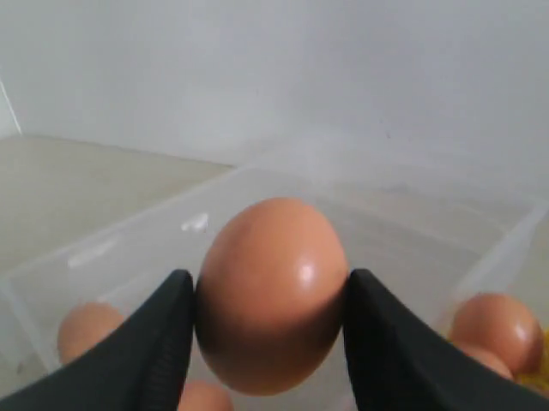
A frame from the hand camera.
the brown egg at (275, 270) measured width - 39 millimetres
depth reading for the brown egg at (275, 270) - 105 millimetres
